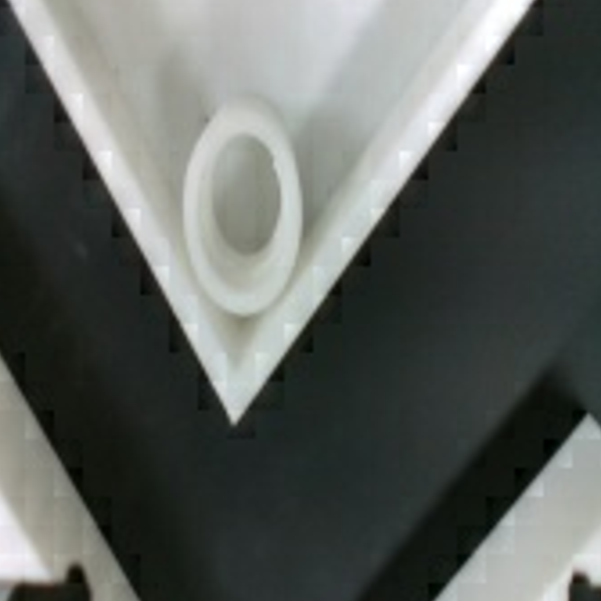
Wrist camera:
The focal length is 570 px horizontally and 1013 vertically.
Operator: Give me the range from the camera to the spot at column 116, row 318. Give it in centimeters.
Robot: I'd estimate 18.0 cm.
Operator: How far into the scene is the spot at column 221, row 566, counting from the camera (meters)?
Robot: About 0.196 m from the camera.
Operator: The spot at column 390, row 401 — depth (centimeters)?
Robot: Roughly 18.8 cm from the viewpoint.
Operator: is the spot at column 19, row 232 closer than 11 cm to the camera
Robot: no
